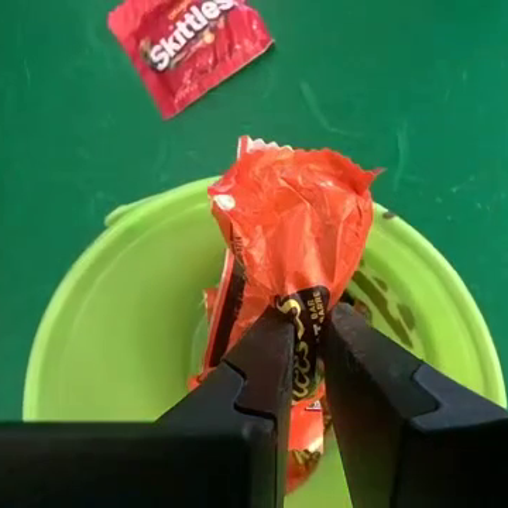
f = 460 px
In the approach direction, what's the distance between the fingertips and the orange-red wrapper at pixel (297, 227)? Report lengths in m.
0.006 m.

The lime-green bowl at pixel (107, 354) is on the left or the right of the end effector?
Left.

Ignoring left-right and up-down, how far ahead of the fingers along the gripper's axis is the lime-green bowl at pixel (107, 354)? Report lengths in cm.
5.5 cm.

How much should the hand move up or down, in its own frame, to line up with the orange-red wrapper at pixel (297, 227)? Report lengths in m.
Up: 0.023 m.

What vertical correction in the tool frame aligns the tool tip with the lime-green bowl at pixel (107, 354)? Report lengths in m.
Down: 0.043 m.

